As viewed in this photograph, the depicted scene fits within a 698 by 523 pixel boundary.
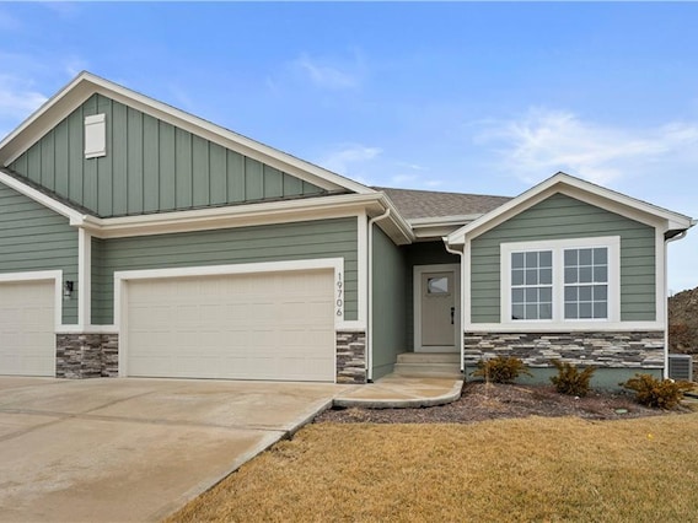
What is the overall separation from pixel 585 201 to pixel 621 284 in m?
1.53

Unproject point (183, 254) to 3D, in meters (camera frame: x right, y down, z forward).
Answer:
(-3.22, -0.13, 9.61)

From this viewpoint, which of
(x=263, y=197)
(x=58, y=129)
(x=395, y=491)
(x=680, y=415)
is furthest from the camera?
(x=58, y=129)

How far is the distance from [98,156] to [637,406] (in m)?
11.0

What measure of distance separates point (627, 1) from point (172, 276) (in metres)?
10.2

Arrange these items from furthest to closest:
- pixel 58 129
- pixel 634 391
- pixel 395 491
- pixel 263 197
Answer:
pixel 58 129 → pixel 263 197 → pixel 634 391 → pixel 395 491

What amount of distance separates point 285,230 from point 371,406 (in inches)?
149

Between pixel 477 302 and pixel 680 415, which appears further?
pixel 477 302

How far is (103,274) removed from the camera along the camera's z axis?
10152mm

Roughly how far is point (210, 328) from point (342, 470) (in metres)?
5.88

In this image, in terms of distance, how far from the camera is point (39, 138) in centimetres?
1103

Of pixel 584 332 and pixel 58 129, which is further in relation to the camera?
pixel 58 129

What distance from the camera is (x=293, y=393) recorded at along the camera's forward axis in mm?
7306

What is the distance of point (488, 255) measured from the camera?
8.94 m

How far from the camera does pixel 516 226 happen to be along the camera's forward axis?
8808 millimetres

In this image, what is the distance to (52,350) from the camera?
1021 centimetres

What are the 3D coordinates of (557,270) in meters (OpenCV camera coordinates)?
(3.67, 0.16, 8.46)

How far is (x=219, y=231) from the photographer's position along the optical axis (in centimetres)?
939

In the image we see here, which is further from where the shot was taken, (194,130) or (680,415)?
(194,130)

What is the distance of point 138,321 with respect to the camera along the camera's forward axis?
10043mm

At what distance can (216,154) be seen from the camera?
31.6 feet

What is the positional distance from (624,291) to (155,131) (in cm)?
938

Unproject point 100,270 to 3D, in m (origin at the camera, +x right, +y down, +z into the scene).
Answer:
(-5.09, 0.19, 10.13)
